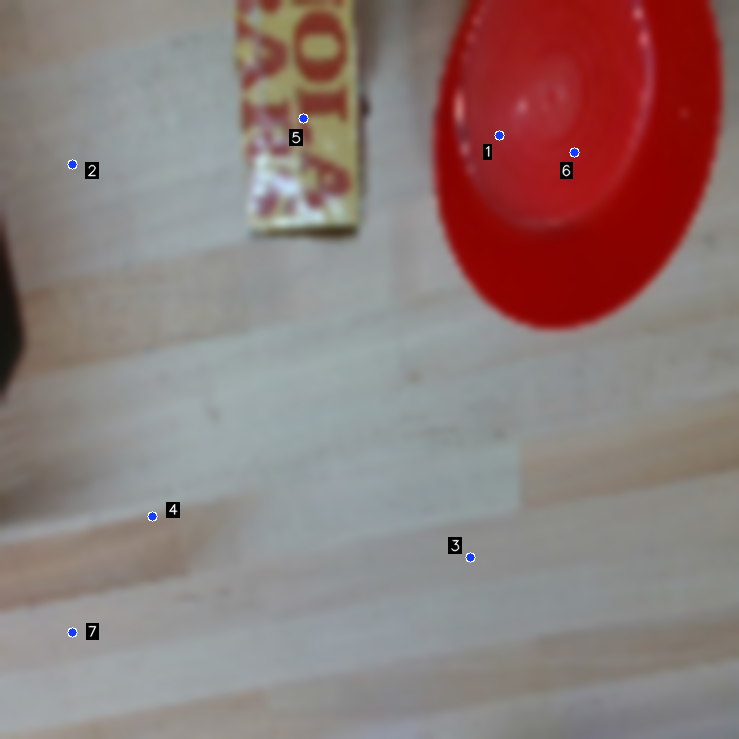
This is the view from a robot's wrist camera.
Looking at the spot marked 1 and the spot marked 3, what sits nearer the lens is the spot marked 1.
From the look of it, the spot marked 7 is 438 mm from the camera.
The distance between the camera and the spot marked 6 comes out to 333 mm.
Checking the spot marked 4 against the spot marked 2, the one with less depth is the spot marked 2.
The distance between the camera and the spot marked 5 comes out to 277 mm.
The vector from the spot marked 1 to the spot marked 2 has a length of 200 mm.
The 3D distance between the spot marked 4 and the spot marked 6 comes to 269 mm.
